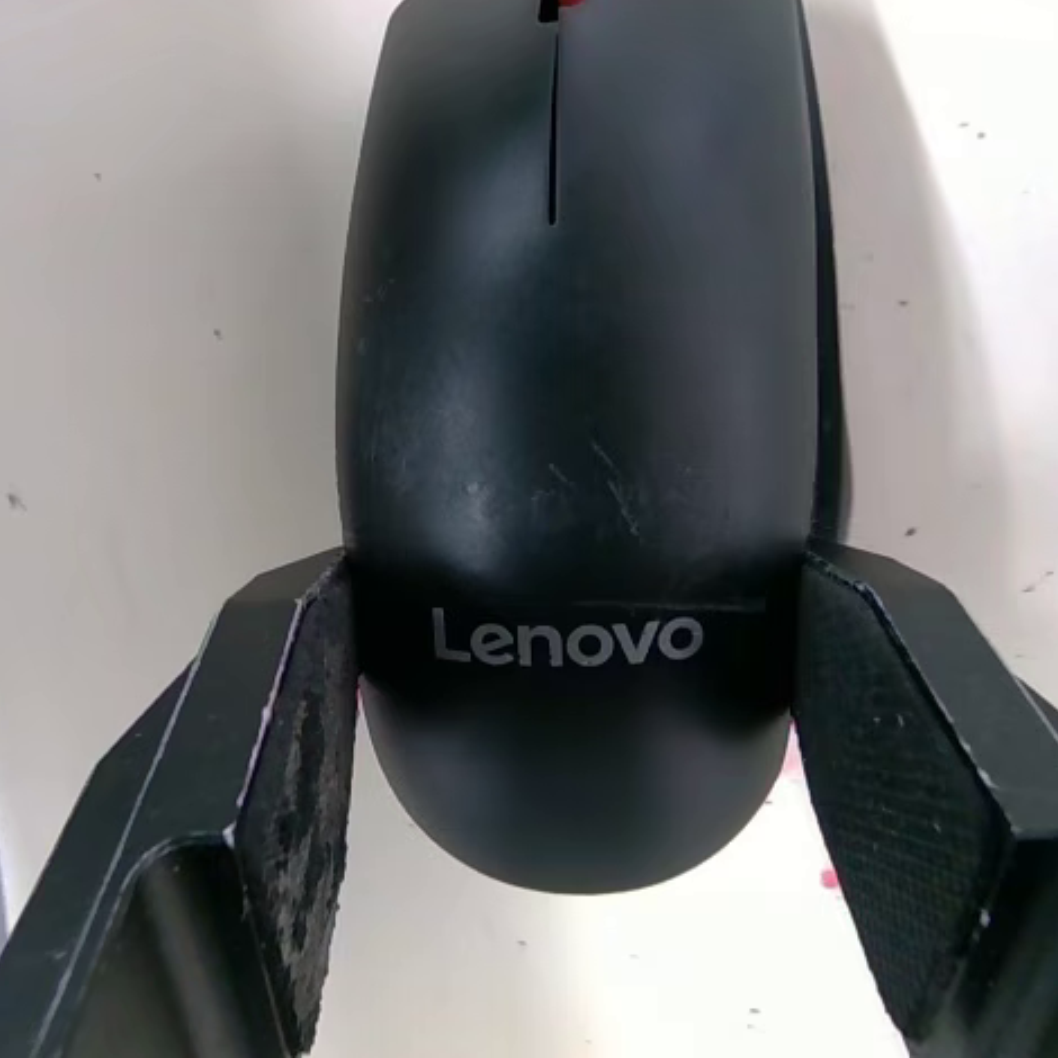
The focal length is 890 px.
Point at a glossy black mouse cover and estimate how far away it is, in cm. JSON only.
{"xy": [579, 370], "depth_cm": 8.3}
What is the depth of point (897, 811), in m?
0.07
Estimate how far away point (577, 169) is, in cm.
8.5
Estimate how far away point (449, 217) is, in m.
0.09
